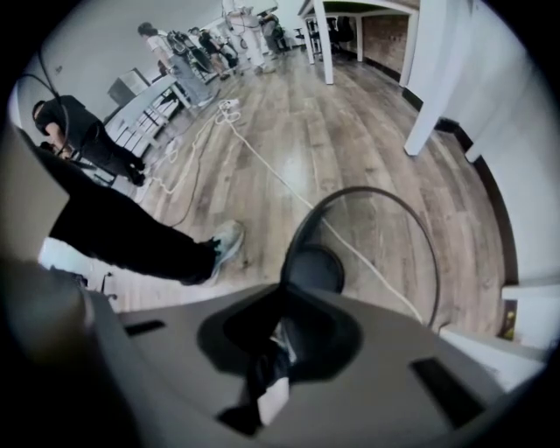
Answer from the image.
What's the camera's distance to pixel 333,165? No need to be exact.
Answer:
498 millimeters
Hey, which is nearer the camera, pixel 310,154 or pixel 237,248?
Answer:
pixel 237,248
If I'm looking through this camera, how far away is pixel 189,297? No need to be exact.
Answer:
464 millimeters
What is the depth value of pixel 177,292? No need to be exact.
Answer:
487 millimeters
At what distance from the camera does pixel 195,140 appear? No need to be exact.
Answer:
937 millimeters
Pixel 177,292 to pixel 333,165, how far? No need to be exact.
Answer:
931 millimeters
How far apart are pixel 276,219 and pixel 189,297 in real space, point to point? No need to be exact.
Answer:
534 millimeters
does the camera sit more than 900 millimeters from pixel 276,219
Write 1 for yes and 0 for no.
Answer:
0
